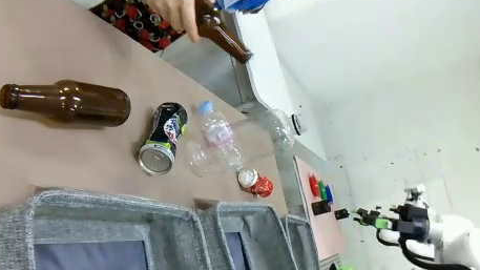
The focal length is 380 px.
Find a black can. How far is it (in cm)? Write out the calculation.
Pixel: (162, 138)
Endpoints: (150, 133), (177, 144)
Size in the image = sqrt((177 - 150)^2 + (144 - 133)^2) = 29 px
Physical size: about 4.7 cm
Distance = focal length * physical size / size in the image = 380 * 4.7 / 29 = 61.6 cm
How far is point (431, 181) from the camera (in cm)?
310.2
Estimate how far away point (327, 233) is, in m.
2.31
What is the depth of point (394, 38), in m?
2.58
